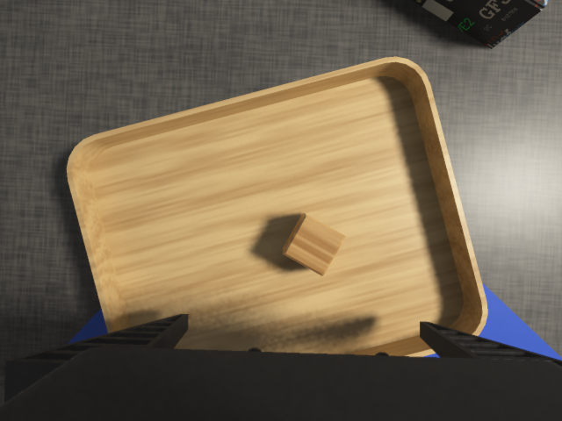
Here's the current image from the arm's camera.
**Distance from camera to the cube at (313,244): does it exceed 30 centimeters? True or false?**
false

**Estimate the distance from the camera to the tray at (243,197).**
about 16.8 centimeters

**Would you say point (513,38) lies more than 24 centimeters from where the camera is? True or false?**
false

**Give me the depth of point (466,207).**
about 17.3 centimeters

